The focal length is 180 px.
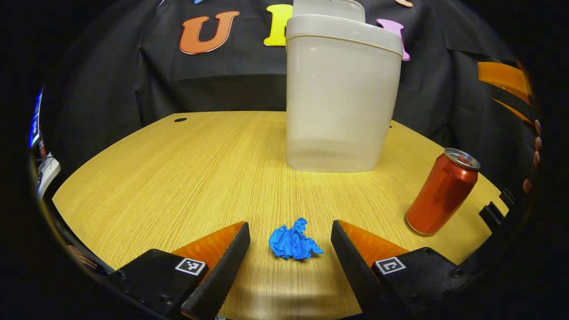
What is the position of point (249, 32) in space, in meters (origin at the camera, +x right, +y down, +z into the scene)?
(-0.169, -0.651, 0.558)

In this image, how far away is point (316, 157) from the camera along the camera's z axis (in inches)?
10.84

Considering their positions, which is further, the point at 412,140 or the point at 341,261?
the point at 412,140

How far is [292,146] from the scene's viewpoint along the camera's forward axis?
27.5cm

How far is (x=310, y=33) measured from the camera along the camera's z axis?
16.8 cm

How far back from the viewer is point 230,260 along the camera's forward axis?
9.3 cm

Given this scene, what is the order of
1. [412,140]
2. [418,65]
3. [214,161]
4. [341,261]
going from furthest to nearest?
[418,65] → [412,140] → [214,161] → [341,261]

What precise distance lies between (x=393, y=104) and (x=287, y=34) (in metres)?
0.208

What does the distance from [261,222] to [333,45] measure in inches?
10.82

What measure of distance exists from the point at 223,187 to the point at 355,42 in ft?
1.001

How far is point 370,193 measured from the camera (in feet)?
0.762

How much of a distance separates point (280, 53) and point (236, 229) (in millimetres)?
759

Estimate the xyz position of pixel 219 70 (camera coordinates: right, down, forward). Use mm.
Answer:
(-297, -448, 624)

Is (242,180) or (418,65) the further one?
(418,65)

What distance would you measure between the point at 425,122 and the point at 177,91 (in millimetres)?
1277

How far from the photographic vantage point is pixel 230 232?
0.420 feet

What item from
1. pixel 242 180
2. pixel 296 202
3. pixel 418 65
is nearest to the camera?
pixel 296 202

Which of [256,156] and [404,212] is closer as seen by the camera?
[404,212]

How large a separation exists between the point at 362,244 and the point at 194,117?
711 mm

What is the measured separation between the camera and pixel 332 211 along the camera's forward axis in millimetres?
202

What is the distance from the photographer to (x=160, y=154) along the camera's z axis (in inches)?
12.40

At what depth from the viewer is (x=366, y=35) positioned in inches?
6.26

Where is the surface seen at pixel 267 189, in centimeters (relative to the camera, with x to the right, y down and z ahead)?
(-2.4, 4.8, 24.2)
